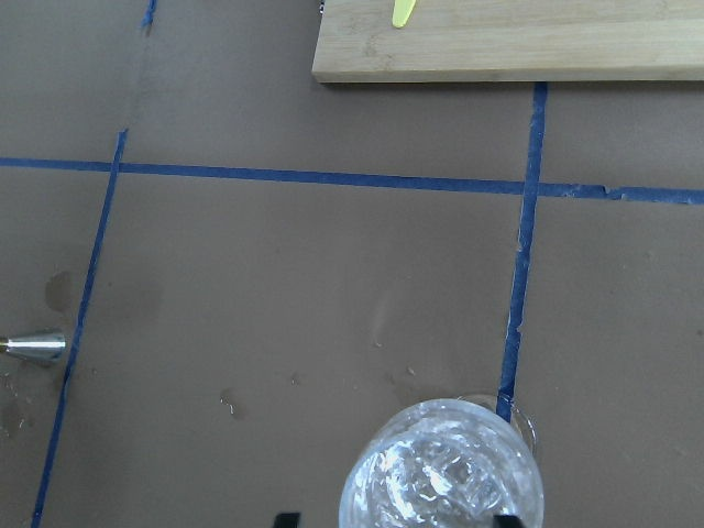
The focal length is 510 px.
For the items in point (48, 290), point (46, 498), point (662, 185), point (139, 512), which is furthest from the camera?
point (48, 290)

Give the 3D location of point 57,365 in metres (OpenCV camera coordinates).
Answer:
(-0.290, 0.102, 0.499)

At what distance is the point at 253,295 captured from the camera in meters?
0.437

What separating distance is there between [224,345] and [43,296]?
0.226m

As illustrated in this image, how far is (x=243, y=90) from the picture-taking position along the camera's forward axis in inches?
18.84

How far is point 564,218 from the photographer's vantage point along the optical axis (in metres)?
0.363

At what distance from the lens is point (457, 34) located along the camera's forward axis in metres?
0.397

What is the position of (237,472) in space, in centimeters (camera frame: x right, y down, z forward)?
(-9.5, 17.1, 41.5)

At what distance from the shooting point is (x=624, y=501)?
1.057 feet

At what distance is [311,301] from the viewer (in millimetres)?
418

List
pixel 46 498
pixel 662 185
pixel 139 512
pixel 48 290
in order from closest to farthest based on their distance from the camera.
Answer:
pixel 662 185
pixel 139 512
pixel 46 498
pixel 48 290

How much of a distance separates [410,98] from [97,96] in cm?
34.7

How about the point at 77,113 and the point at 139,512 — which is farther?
the point at 77,113

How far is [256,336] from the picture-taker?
0.430 metres

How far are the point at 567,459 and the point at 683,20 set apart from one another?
0.306 meters

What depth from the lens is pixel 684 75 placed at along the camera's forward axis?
0.343 metres

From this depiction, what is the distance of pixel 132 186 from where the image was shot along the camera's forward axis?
1.658 feet

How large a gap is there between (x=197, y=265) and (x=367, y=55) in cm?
23.6

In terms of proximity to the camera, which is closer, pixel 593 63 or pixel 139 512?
pixel 593 63

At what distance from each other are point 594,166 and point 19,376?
1.849 ft

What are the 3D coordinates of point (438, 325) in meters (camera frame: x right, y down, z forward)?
(0.064, 0.047, 0.380)

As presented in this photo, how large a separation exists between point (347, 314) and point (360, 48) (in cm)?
22.0

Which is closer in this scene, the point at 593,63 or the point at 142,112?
the point at 593,63
